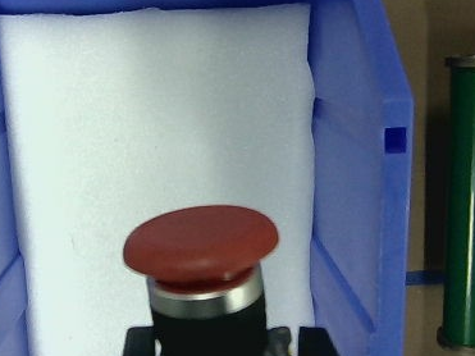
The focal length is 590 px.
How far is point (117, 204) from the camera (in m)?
0.33
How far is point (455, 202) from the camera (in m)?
0.31
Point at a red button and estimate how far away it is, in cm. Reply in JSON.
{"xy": [199, 245], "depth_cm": 14.9}
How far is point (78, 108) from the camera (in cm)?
32.7
